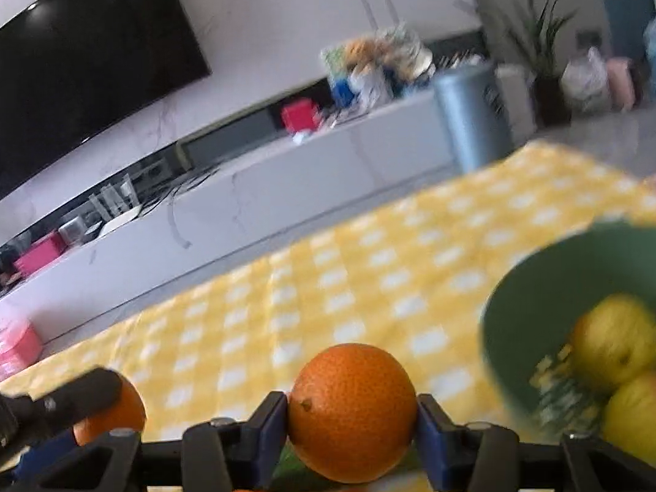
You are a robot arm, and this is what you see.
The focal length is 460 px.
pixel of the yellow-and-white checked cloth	(359, 275)
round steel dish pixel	Not visible.
